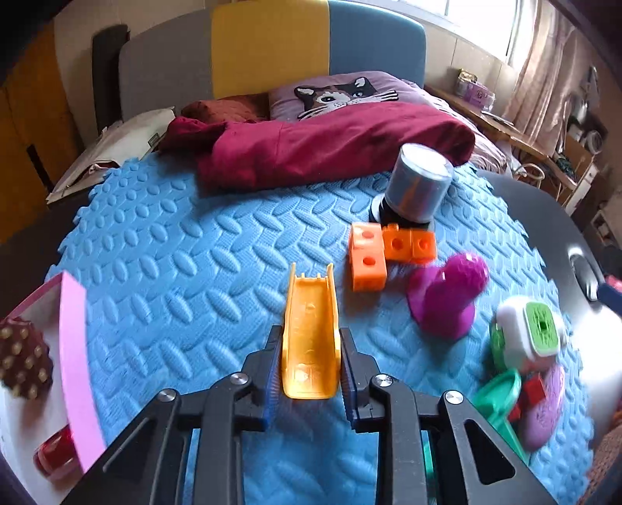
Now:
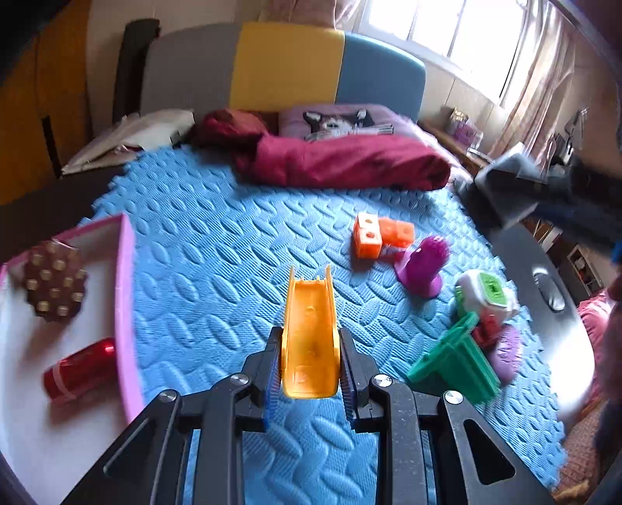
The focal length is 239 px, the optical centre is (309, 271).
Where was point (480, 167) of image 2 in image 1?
[498, 131]
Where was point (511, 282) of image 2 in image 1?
[552, 283]
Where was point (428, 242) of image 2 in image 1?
[457, 265]
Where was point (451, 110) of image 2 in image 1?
[458, 71]
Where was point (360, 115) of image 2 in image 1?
[359, 83]
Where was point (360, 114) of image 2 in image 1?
[358, 83]
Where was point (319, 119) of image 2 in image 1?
[312, 93]
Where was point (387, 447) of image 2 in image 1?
on the gripper
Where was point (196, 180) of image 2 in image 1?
[153, 200]
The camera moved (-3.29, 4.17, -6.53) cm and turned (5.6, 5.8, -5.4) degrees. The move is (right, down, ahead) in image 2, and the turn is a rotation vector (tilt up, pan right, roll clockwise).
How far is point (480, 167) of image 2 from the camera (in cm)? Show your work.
Same point in image 1: (498, 131)
Lens distortion: too large to triangulate
Depth ≈ 69.9 cm
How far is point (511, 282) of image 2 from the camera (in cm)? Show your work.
Same point in image 1: (552, 283)
Lens distortion: too large to triangulate
Depth ≈ 26.0 cm
